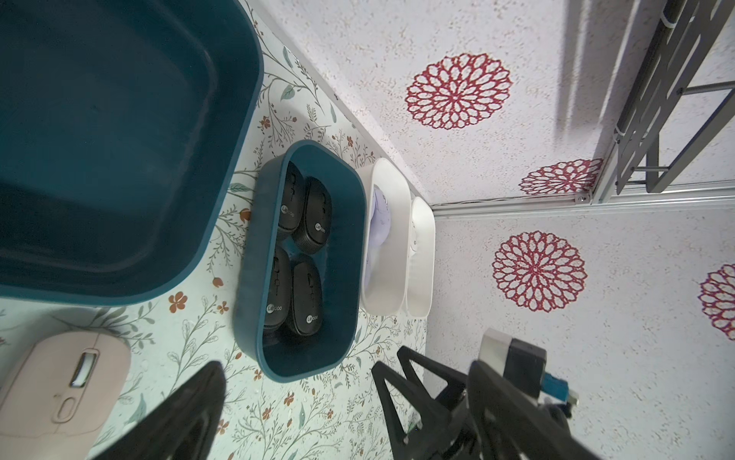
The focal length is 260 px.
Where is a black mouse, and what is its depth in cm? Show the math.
Pixel: (312, 232)
Endpoints: (306, 253), (323, 184)
Span in pixels = sqrt((323 - 306)**2 + (253 - 184)**2) = 71 px
Real span ~ 9.3 cm
Depth = focal length * real span / span in pixels = 260 * 9.3 / 71 = 34.1 cm
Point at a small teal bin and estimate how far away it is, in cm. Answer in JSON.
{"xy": [289, 360], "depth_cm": 30.5}
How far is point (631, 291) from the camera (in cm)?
61.3
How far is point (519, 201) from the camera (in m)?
0.764
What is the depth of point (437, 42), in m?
0.369
